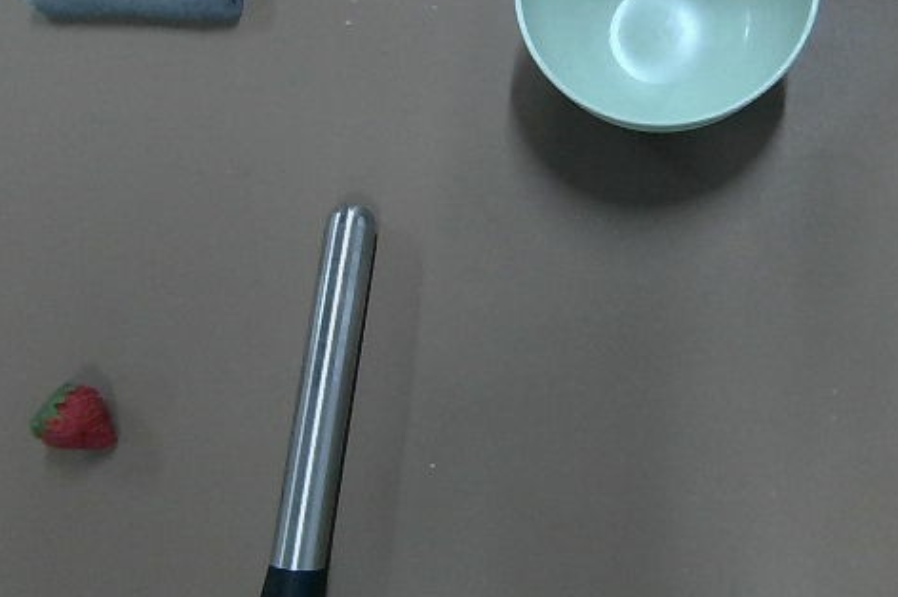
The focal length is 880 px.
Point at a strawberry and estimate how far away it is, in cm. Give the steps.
Pixel: (73, 421)
Opposite edges: (73, 385), (73, 447)
Apparent span = 447 - 385 = 62 px
Actual span: about 3.0 cm
Distance from the camera = focal length * actual span / apparent span = 880 * 3.0 / 62 = 42.6 cm
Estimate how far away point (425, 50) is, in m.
0.457
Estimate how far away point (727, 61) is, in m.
0.423
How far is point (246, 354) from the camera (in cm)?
44.0
